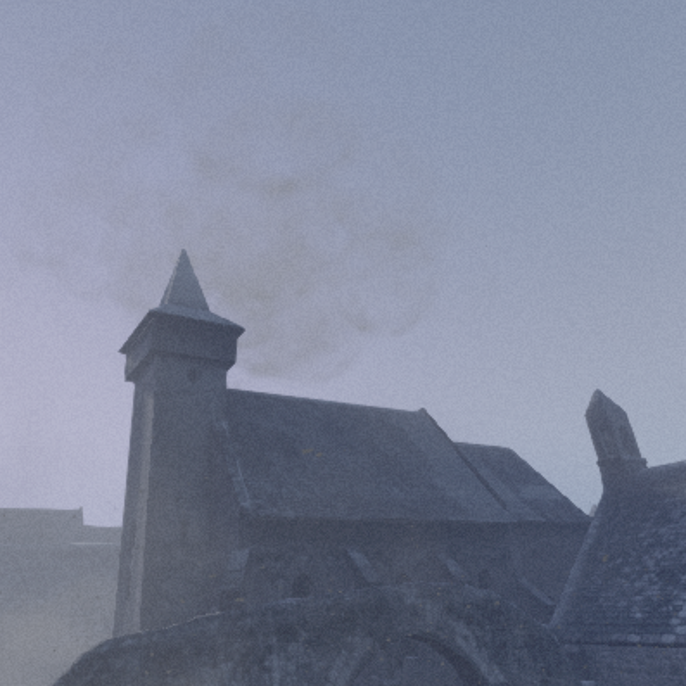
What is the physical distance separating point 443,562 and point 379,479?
391 centimetres

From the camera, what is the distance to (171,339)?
73.6 feet

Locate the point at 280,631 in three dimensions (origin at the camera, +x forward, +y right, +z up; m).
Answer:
(14.24, -1.63, -7.19)

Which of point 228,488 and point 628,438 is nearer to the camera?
point 228,488

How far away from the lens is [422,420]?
30.8m

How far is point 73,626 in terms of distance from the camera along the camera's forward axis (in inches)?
1357

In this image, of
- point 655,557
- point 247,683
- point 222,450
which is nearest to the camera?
point 247,683

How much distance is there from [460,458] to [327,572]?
11.2 metres

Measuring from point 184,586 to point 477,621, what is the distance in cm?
962

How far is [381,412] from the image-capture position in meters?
29.7

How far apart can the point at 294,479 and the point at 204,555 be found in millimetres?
4203

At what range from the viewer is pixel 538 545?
1067 inches

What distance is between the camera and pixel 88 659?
39.3 ft

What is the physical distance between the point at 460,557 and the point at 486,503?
339 cm

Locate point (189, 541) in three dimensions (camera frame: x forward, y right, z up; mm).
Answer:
(19982, -5616, -7170)

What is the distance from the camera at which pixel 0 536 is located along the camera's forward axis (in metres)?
47.2

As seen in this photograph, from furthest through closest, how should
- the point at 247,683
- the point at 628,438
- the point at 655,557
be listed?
1. the point at 628,438
2. the point at 655,557
3. the point at 247,683

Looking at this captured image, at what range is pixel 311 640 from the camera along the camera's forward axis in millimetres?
14622

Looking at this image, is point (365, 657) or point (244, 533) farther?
point (244, 533)

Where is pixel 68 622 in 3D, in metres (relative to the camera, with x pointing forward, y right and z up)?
(34.54, -17.37, -17.63)

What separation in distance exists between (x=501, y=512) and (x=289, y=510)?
11133 mm

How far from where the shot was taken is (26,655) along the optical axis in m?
31.9

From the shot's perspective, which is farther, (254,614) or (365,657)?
(365,657)
